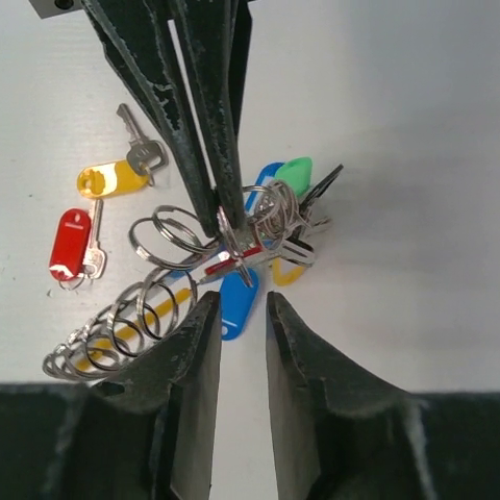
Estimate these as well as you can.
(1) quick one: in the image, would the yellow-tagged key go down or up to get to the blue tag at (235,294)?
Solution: down
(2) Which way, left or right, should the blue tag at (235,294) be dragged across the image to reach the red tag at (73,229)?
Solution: left
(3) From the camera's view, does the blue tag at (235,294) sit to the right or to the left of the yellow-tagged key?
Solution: right
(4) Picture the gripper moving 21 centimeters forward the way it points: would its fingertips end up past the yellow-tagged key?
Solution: yes
